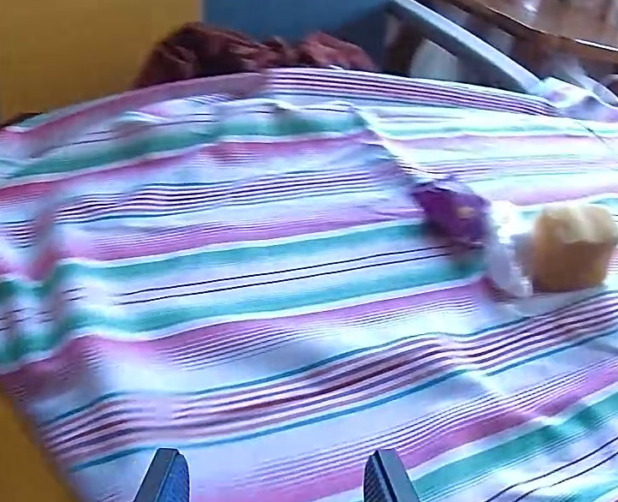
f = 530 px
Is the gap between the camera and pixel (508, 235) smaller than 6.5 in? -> no
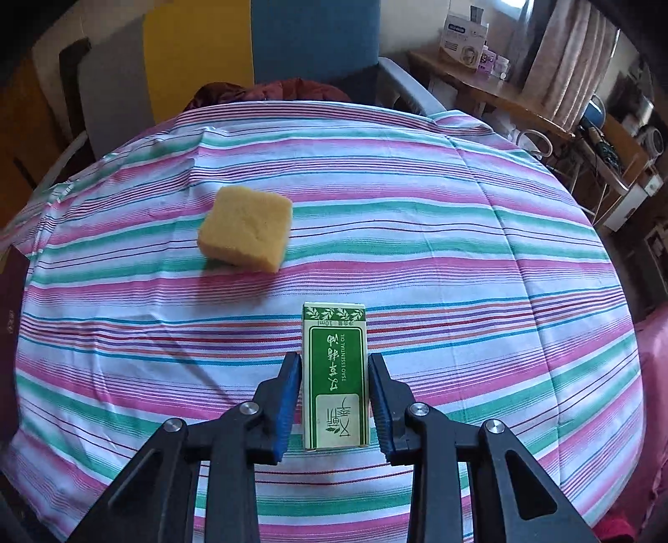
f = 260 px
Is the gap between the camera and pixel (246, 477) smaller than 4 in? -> yes
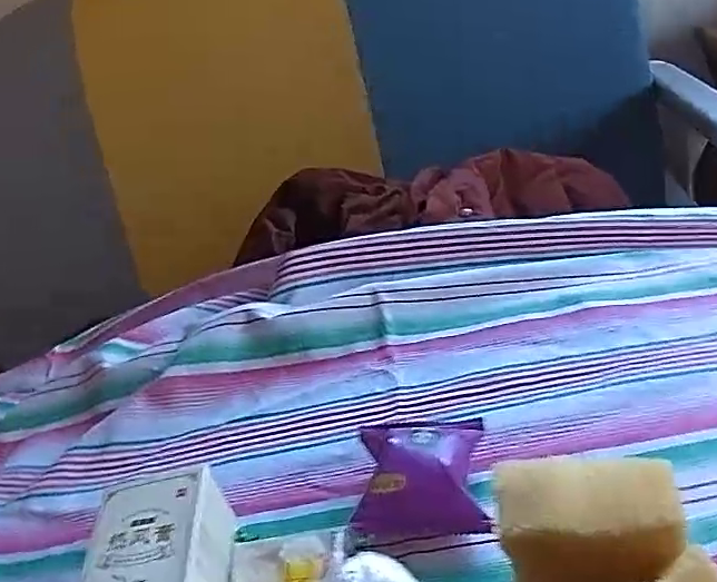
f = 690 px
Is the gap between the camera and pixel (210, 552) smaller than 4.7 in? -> no
